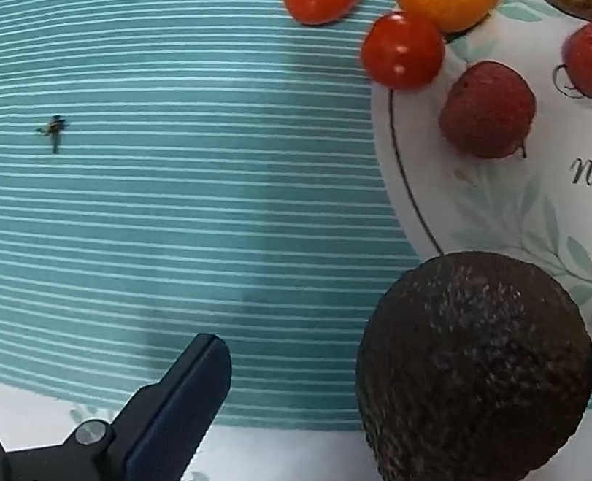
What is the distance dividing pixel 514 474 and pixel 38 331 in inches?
6.24

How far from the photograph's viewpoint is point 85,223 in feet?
0.49

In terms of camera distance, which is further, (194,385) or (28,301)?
(28,301)

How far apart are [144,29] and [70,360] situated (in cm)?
12.7

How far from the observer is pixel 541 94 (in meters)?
0.15

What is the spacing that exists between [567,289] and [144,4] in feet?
0.66

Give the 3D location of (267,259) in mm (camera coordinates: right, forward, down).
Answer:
(-9, 146, 6)

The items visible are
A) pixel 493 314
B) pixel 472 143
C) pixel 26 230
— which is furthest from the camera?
pixel 26 230

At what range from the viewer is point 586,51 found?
0.432 ft

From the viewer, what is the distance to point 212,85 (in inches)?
6.10

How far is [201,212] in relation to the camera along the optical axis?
149mm

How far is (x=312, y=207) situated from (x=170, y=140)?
0.06 metres

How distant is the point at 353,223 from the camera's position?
146 mm

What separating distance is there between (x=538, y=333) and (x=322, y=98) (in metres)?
0.11

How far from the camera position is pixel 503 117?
0.12 m

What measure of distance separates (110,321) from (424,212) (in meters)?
0.11

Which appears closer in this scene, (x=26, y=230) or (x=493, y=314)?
(x=493, y=314)

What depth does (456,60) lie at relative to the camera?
6.01 inches

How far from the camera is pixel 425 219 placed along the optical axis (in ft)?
0.47

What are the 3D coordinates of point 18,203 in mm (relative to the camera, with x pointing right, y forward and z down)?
(-112, 153, -12)

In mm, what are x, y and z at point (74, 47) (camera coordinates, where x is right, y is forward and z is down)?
(-98, 161, -77)

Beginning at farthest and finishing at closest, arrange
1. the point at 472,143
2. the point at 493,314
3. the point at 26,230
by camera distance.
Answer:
the point at 26,230
the point at 472,143
the point at 493,314

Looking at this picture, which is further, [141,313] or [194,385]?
[141,313]
